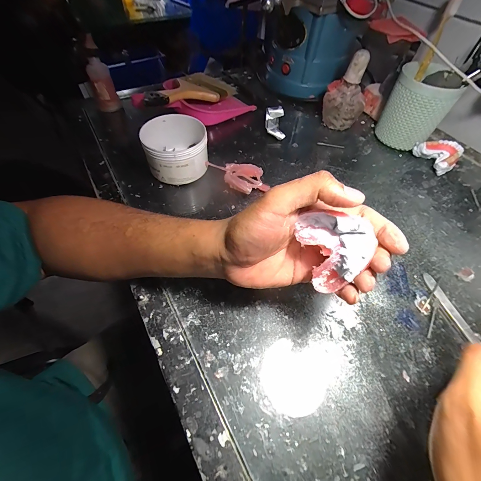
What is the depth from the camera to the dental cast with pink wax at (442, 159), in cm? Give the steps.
Edges: (411, 151), (463, 151)
Actual size parallel to the image plane ≈ 8.8 cm
Apparent size = 463 − 411 = 52 px
Focal length ≈ 260 px
Distance from the camera = focal length × actual size / apparent size = 260 × 8.8 / 52 = 44.0 cm
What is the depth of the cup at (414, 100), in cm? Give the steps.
Edges: (418, 62), (378, 140)
Actual size parallel to the image plane ≈ 15.0 cm
Apparent size = √((418 − 378)² + (140 − 62)²) = 88 px
Distance from the camera = focal length × actual size / apparent size = 260 × 15.0 / 88 = 44.3 cm
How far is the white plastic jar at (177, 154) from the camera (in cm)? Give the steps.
Edges: (173, 114), (173, 185)
Actual size parallel to the image plane ≈ 10.8 cm
Apparent size = 185 − 114 = 71 px
Distance from the camera = focal length × actual size / apparent size = 260 × 10.8 / 71 = 39.5 cm
